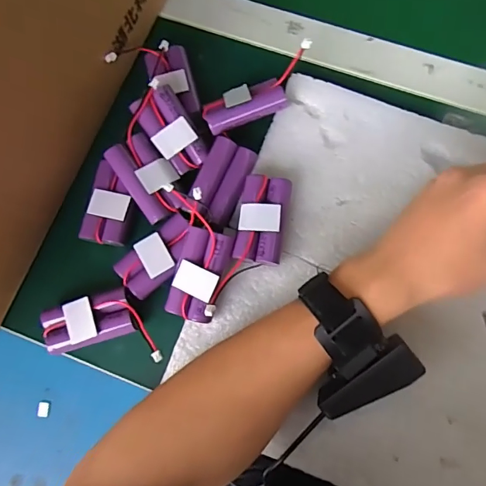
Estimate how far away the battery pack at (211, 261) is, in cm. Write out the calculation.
Edges: (214, 231), (190, 321)
Real size: about 6.8 cm
Size in the image = sqrt((214 - 190)^2 + (321 - 231)^2) = 93 px
Focal length: about 430 px
Distance from the camera = focal length * real size / size in the image = 430 * 6.8 / 93 = 31.4 cm
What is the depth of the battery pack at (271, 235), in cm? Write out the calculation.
Edges: (269, 177), (255, 263)
Real size: about 6.6 cm
Size in the image = sqrt((269 - 255)^2 + (263 - 177)^2) = 87 px
Distance from the camera = focal length * real size / size in the image = 430 * 6.6 / 87 = 32.6 cm
